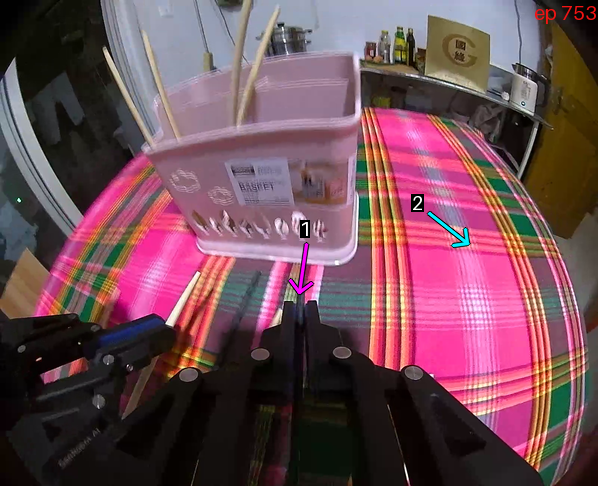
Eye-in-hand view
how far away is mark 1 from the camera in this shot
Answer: 15.9 cm.
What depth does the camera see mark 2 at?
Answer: 16.5 cm.
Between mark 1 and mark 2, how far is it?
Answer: 15.4 cm.
